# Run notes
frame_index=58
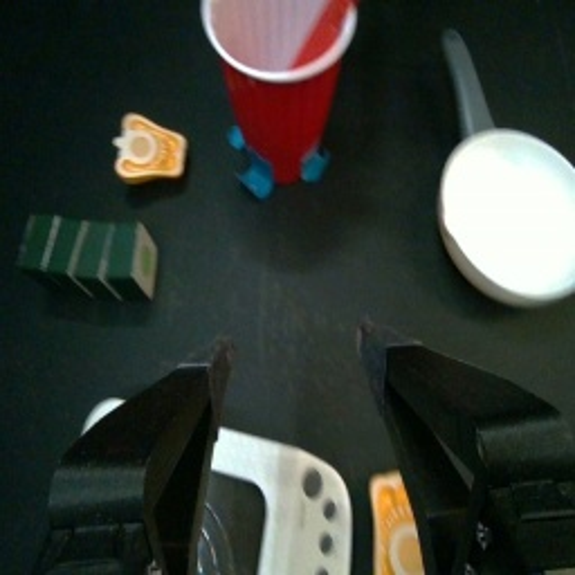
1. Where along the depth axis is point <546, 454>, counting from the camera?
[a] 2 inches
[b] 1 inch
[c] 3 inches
c
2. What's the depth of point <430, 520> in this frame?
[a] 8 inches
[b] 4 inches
b
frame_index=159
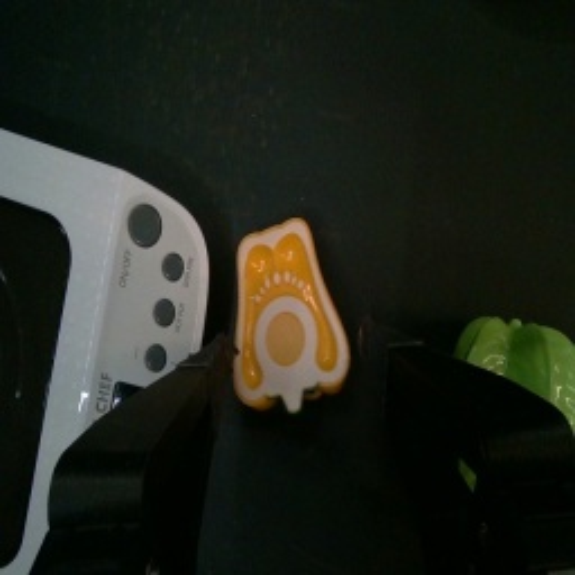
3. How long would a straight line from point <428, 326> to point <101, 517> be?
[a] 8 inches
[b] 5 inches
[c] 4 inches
b
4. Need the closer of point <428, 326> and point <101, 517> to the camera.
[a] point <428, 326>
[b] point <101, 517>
b
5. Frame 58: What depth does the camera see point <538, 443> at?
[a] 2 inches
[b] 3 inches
b
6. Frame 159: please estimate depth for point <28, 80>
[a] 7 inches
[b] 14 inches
a
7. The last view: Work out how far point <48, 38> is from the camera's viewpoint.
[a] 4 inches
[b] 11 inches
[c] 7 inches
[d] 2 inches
c
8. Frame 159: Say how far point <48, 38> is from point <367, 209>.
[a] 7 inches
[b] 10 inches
a
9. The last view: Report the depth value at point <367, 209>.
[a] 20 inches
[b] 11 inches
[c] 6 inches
c
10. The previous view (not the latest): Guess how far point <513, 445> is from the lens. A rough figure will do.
3 inches.
